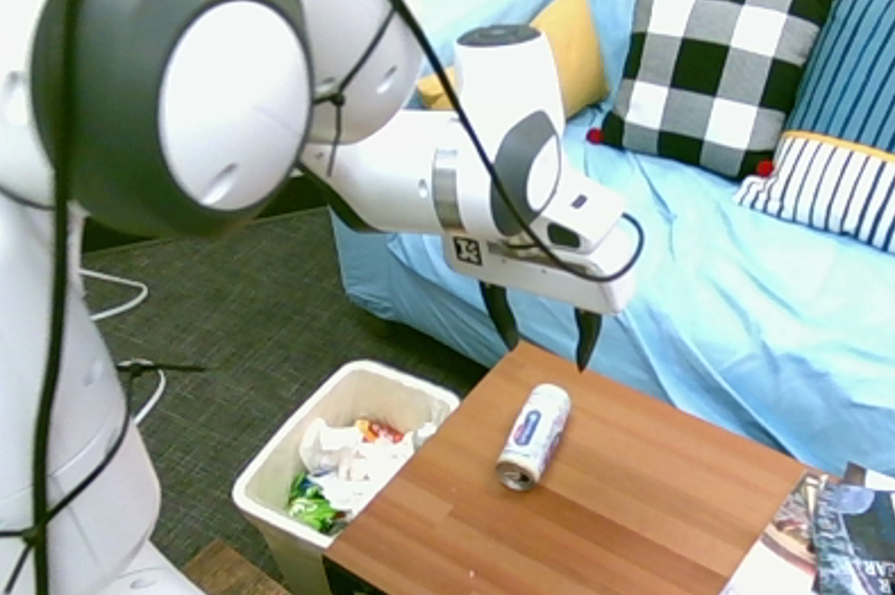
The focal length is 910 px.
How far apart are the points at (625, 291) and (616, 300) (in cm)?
1.3
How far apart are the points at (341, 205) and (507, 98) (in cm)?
15.5
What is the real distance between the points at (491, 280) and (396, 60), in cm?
45.4
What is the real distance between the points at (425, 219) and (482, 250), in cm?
18.0
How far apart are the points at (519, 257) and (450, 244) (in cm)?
8.2
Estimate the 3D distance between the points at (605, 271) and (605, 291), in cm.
2.8
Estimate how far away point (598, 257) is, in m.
0.799
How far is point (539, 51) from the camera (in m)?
0.716
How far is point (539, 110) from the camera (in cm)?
71.5
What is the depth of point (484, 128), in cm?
67.9
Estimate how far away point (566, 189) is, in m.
0.804
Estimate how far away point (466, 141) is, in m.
0.678
